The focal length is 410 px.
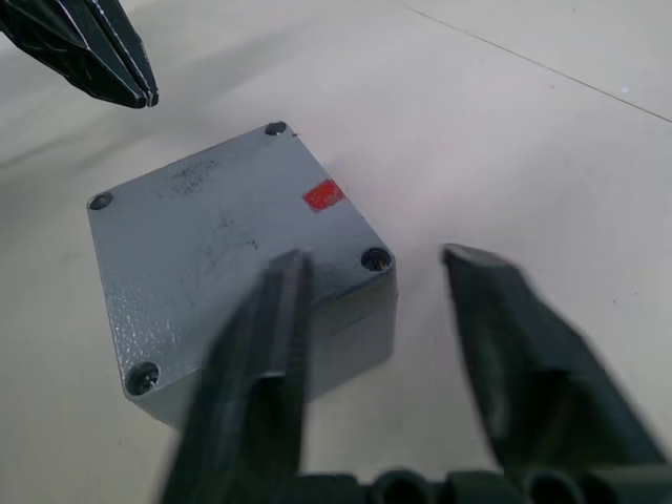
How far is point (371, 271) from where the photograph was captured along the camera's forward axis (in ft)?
0.334

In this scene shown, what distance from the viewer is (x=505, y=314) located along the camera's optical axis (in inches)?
2.74

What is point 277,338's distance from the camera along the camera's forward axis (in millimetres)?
71

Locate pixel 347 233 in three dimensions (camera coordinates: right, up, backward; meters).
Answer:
(0.003, 0.004, -0.112)

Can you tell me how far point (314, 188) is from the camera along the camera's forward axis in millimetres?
128

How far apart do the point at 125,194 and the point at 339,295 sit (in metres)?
0.083

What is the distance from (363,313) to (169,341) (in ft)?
0.161

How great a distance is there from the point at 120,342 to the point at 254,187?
59 mm

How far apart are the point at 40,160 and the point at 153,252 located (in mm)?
185

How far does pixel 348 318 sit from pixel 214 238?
0.146 feet

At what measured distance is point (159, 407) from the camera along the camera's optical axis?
95 mm

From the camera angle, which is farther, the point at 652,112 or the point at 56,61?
the point at 652,112

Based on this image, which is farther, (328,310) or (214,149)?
(214,149)

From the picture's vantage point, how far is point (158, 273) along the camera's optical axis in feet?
0.373

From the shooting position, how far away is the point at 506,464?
7.5 centimetres

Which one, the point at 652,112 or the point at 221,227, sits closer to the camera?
the point at 221,227

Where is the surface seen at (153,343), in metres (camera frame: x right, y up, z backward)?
(-0.044, -0.023, -0.098)

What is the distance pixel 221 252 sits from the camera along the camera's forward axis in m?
0.112

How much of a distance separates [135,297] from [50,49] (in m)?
0.082

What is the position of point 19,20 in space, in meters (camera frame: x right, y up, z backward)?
(-0.095, 0.069, -0.123)

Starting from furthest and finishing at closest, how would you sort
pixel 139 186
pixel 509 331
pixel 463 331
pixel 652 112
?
pixel 652 112 > pixel 139 186 > pixel 463 331 > pixel 509 331

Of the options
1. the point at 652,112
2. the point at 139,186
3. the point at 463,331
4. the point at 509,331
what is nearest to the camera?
the point at 509,331

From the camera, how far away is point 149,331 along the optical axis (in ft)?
0.329
